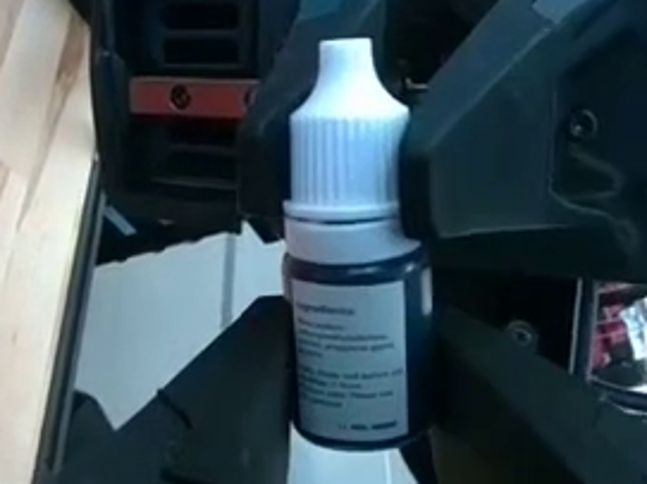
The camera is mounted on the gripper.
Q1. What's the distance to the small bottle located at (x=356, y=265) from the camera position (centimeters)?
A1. 8.7 centimeters

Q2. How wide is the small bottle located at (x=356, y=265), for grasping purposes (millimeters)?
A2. 14 millimeters

